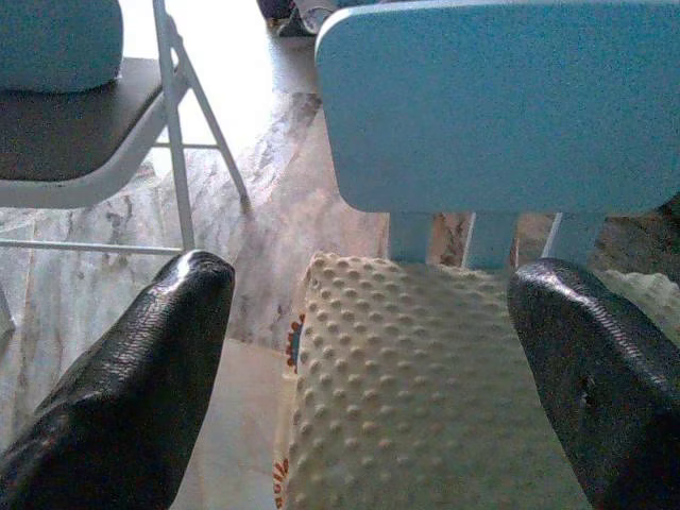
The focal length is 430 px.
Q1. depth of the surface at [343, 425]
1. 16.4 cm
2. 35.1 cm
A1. 2. 35.1 cm

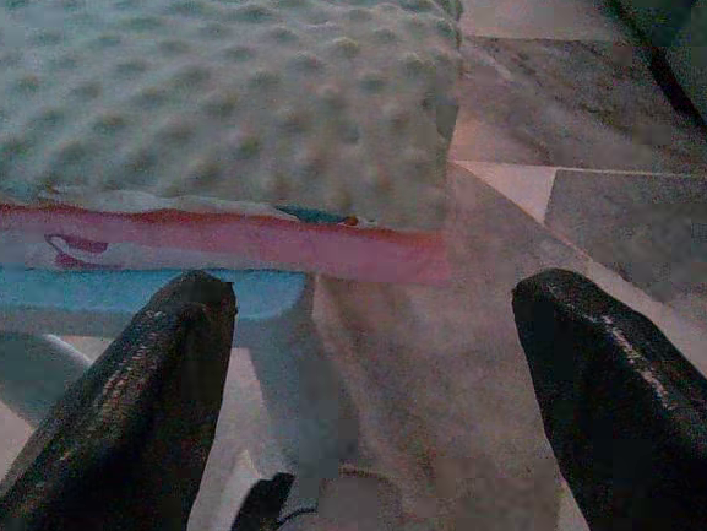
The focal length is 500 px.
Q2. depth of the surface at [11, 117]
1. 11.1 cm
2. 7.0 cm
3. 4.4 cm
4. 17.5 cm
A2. 4. 17.5 cm

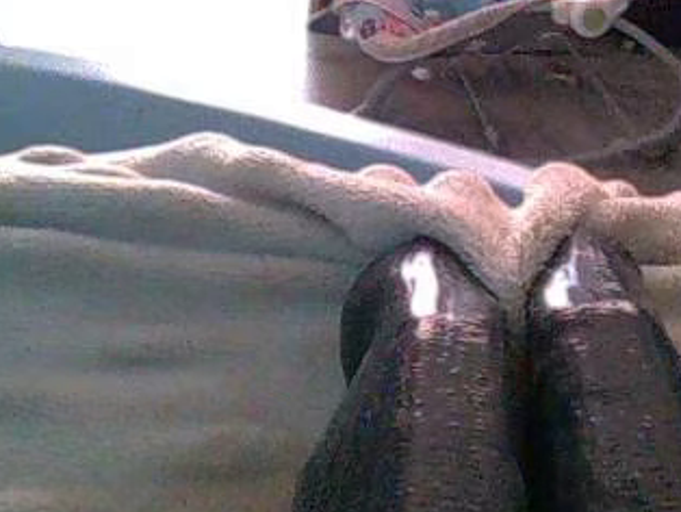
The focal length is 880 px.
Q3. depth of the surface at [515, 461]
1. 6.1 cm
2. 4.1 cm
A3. 1. 6.1 cm

